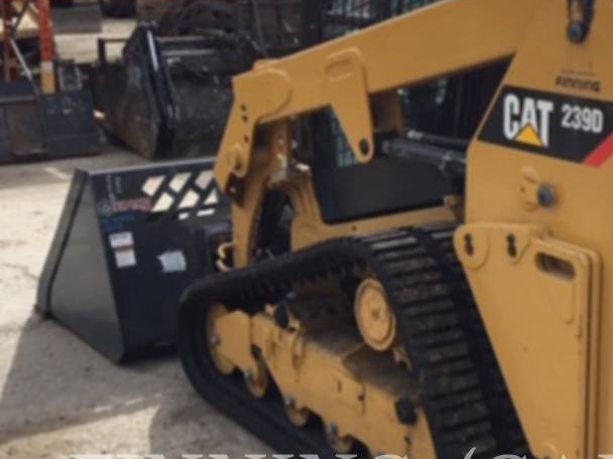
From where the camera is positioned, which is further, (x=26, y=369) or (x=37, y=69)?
(x=37, y=69)

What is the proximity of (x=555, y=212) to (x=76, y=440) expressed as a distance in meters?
2.34

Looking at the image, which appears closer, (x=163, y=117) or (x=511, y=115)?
(x=511, y=115)

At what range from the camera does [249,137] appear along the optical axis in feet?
15.3

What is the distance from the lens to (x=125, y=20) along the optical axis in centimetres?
2539

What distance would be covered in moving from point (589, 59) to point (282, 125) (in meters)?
1.72

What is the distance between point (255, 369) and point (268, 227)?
56 cm

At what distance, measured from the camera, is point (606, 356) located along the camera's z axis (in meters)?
3.16

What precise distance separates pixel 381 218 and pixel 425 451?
0.90 meters

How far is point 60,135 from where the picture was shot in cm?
1063

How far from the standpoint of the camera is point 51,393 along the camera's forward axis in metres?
5.27

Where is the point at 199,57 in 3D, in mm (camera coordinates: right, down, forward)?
(-904, -1465, 10530)

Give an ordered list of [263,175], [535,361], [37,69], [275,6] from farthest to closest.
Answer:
[37,69] > [275,6] > [263,175] > [535,361]

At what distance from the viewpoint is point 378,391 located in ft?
13.0

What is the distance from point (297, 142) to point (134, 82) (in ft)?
20.0

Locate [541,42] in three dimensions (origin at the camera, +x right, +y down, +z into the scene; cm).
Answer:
(63, -50, 321)

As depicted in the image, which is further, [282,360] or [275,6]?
[275,6]

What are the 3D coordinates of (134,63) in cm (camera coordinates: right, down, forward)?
(-144, -140, 1048)

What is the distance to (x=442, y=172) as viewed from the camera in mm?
3850

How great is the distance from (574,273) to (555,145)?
0.35 m

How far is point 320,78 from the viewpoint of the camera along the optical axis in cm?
414

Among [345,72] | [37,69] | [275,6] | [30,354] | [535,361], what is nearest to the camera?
[535,361]

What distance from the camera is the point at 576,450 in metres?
3.23
